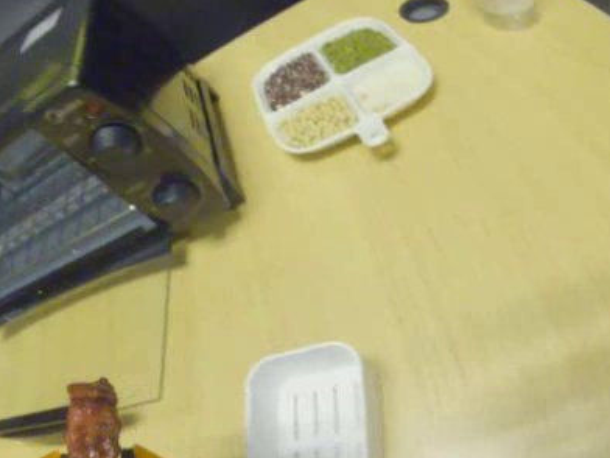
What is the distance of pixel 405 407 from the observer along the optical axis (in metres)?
0.292

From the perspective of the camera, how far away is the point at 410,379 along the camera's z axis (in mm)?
304

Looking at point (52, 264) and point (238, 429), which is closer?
point (238, 429)

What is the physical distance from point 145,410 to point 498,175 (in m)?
0.349

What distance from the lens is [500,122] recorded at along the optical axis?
0.396 meters

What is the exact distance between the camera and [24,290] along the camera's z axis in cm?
45.8

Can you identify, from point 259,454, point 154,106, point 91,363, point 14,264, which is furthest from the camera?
point 14,264

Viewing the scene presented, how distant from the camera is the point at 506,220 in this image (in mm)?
345

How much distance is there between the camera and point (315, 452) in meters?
0.286

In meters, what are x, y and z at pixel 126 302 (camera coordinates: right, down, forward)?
(-0.166, 0.081, 0.448)

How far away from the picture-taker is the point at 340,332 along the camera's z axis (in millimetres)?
346

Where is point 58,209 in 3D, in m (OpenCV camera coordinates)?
(-0.268, -0.027, 0.502)

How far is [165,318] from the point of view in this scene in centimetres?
41.8

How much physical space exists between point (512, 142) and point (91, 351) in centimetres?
43.3

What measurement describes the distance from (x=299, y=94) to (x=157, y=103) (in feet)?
0.553

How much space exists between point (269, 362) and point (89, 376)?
0.657ft

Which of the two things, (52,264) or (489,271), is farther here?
(52,264)

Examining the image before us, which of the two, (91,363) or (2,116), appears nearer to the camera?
(2,116)

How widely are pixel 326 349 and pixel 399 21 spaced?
42.1 centimetres

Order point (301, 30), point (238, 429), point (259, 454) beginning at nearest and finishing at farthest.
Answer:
point (259, 454) < point (238, 429) < point (301, 30)

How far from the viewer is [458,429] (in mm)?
269

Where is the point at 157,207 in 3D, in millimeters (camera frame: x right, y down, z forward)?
(-115, -19, 383)

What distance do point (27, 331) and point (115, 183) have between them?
0.874 ft
